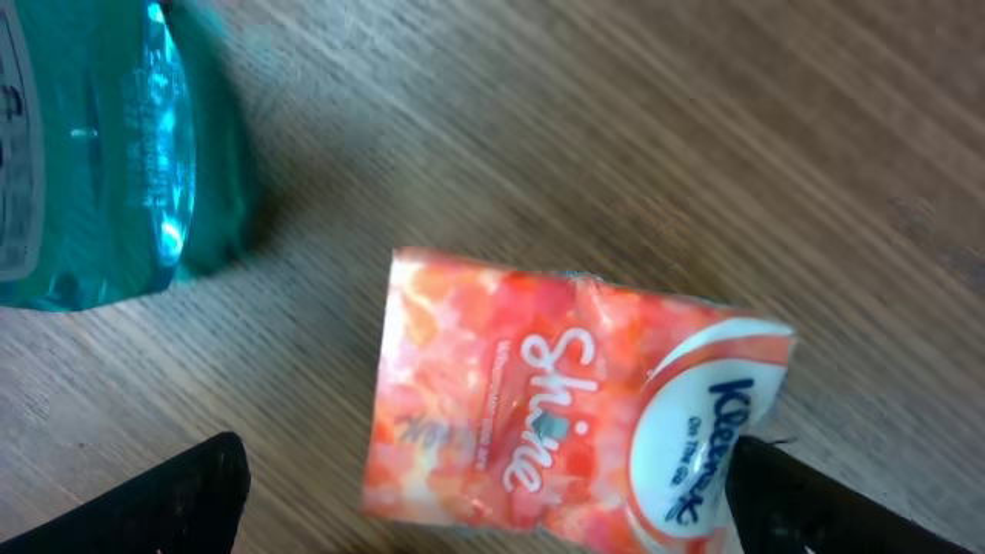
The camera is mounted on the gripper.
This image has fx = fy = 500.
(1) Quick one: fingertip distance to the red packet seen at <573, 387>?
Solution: Around 0.022 m, I'd say.
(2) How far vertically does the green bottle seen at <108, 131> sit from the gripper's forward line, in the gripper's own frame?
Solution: Around 0.056 m up, I think.
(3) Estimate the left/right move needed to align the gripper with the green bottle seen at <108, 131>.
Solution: I'd say 0.078 m left.
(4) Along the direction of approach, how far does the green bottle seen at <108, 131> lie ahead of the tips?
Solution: Approx. 0.033 m.
